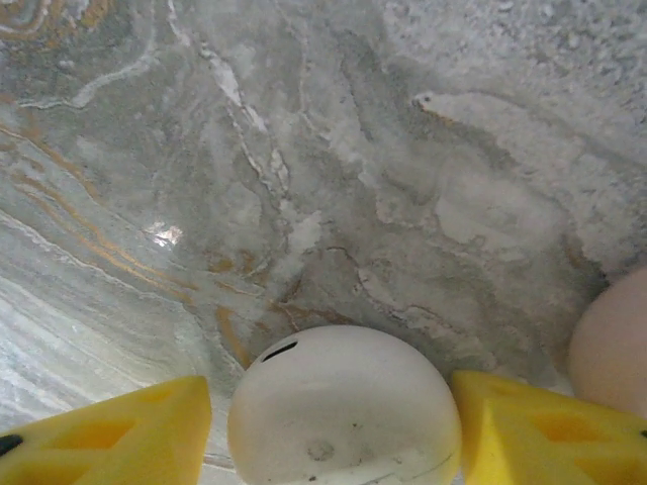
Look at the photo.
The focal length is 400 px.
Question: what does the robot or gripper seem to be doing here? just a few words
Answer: gripping a rounded white object

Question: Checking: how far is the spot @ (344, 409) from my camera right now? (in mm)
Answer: 73 mm

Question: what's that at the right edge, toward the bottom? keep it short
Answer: a pale pinkish rounded object, partly cut off

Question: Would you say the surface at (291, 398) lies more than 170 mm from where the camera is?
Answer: No

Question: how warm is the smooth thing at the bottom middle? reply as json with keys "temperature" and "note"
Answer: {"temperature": null, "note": "can't tell temperature from a photo"}

